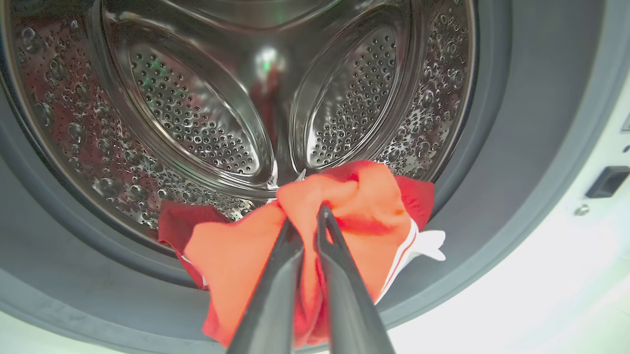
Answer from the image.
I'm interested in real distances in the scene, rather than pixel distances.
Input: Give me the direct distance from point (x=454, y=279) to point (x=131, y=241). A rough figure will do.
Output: About 24 centimetres.
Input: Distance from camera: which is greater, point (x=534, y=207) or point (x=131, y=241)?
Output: Point (x=131, y=241).
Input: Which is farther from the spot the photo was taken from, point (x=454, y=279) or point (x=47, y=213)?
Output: Point (x=454, y=279).
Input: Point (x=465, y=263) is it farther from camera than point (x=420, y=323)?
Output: No.
